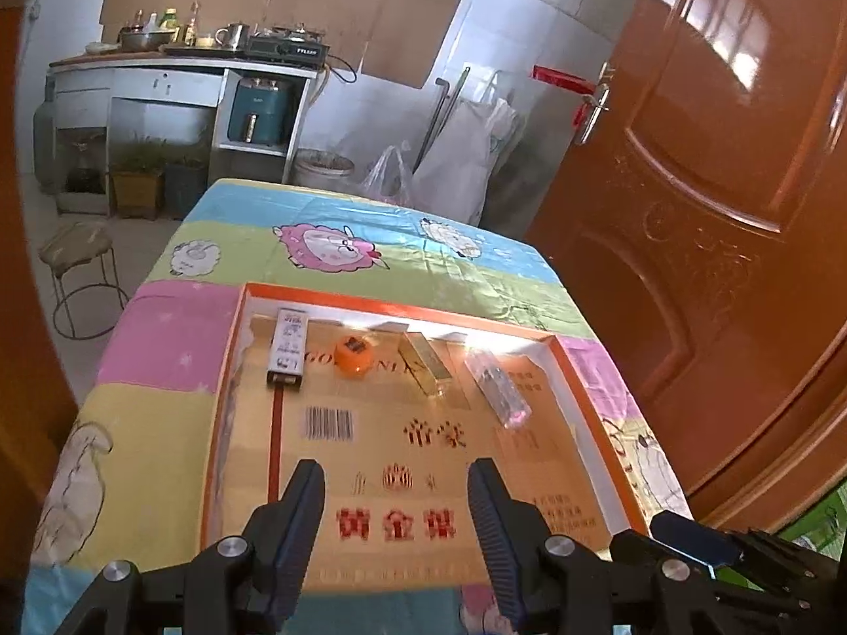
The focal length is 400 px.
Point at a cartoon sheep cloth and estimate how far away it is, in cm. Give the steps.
Location: (331, 248)
Endpoints: (282, 243), (381, 256)
Span in pixels = sqrt((381 - 282)^2 + (256 - 243)^2) = 100 px
True span ≈ 11.5 cm
Depth = focal length * true span / span in pixels = 400 * 11.5 / 100 = 46.0 cm
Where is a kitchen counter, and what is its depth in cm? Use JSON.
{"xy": [173, 71], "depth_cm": 102.0}
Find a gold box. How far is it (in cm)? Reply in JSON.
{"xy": [431, 365], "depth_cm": 31.5}
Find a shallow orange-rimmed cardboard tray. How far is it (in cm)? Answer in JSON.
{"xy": [558, 444], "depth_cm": 32.3}
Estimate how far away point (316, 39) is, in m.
1.150
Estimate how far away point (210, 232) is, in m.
0.397
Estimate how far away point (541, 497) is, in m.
0.279
